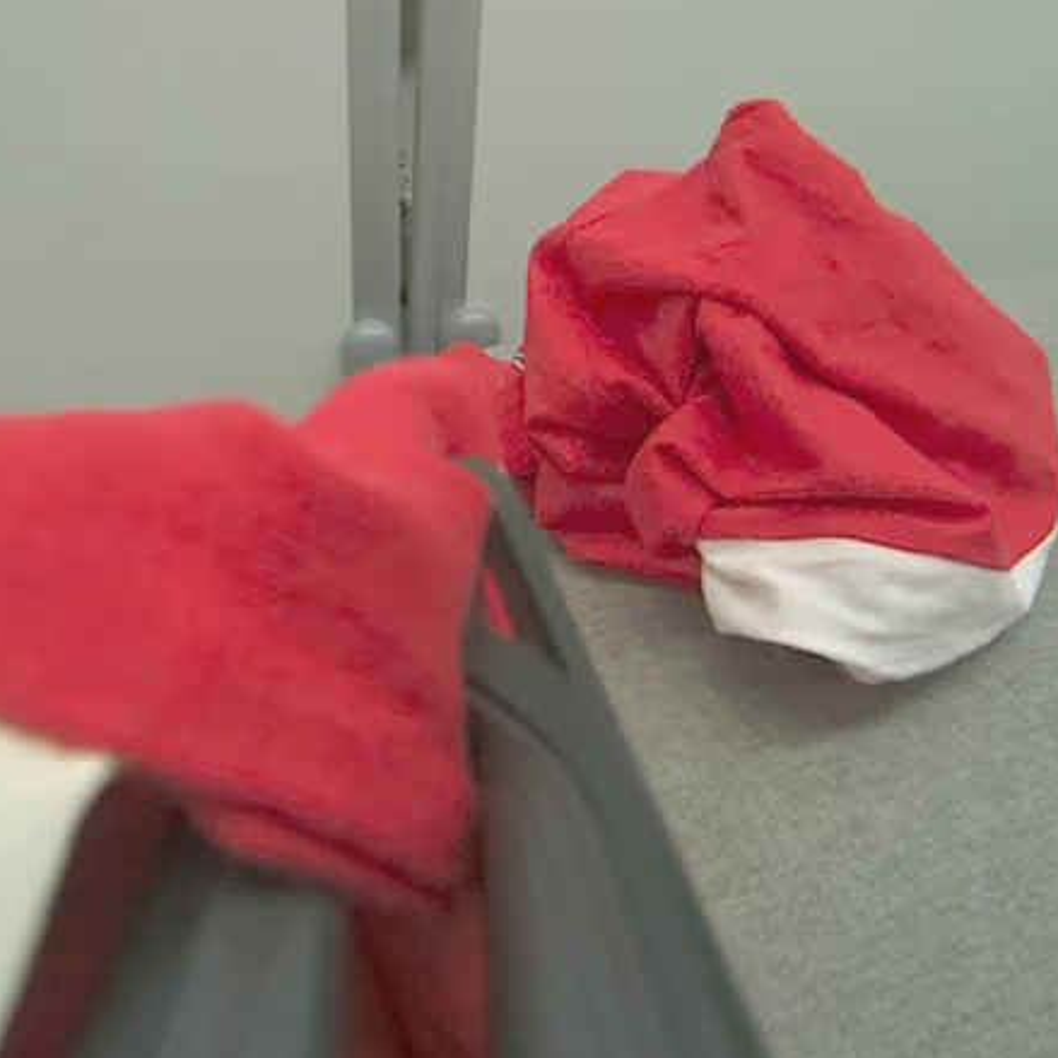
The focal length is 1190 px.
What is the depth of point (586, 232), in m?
0.341
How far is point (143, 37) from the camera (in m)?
0.656
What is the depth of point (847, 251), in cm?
32.0
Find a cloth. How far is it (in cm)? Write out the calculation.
Location: (786, 422)
Endpoints: (571, 216), (992, 637)
Span in the image = sqrt((992 - 571)^2 + (637 - 216)^2) = 595 px
True span: about 15.6 cm
Distance = focal length * true span / span in the image = 1190 * 15.6 / 595 = 31.2 cm
